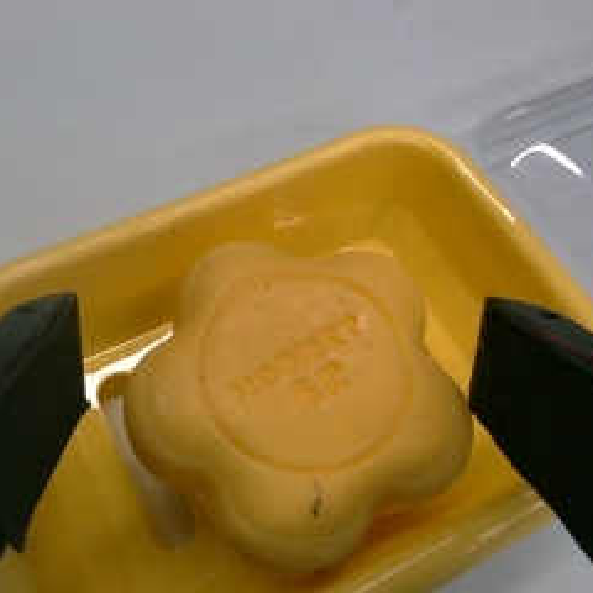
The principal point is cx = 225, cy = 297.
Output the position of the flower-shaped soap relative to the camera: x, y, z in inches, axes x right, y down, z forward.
[0.5, 0.8, 3.6]
